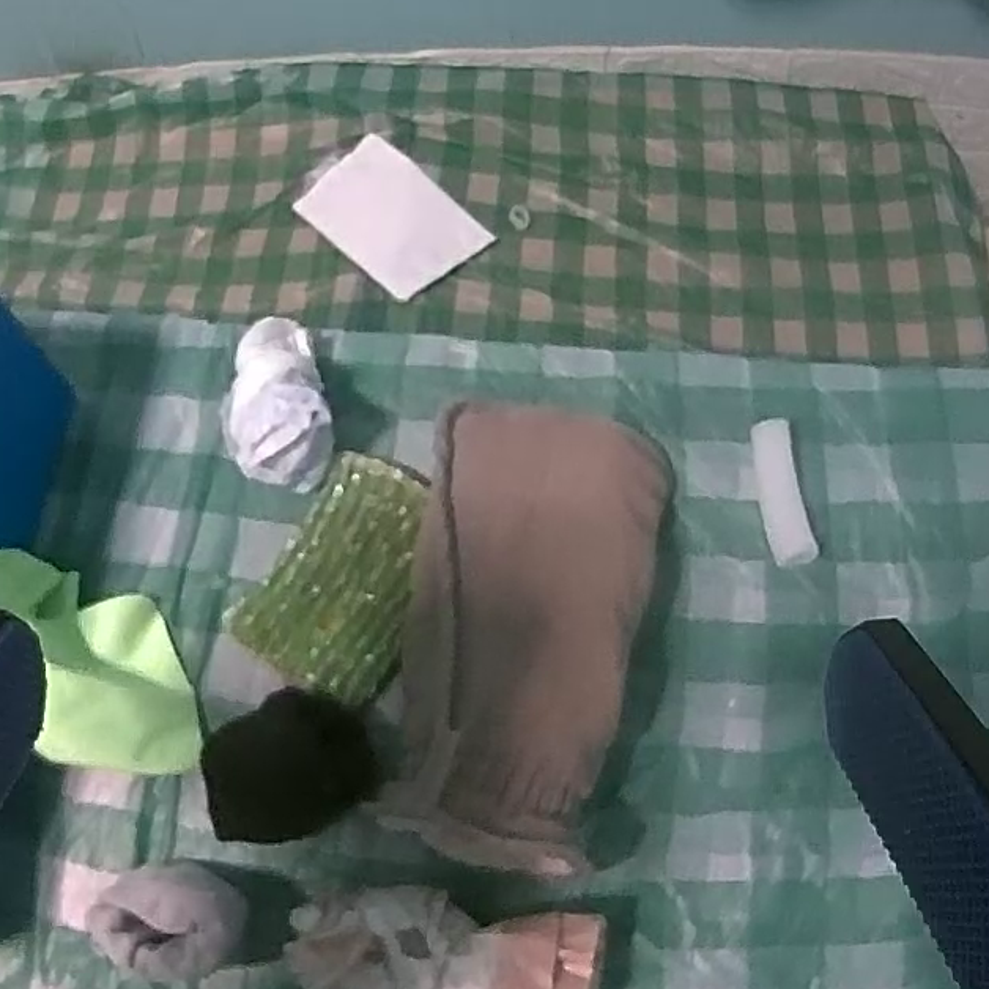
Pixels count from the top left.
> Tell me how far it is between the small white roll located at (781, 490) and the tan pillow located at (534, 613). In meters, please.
0.134 meters
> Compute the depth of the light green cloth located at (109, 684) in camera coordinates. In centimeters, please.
39.2 centimeters
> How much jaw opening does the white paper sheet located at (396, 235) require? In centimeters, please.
11.9 centimeters
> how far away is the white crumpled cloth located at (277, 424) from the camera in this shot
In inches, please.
16.7 inches
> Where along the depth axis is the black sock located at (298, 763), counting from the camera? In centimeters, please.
35.7 centimeters
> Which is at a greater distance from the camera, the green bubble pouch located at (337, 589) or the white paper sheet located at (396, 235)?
the white paper sheet
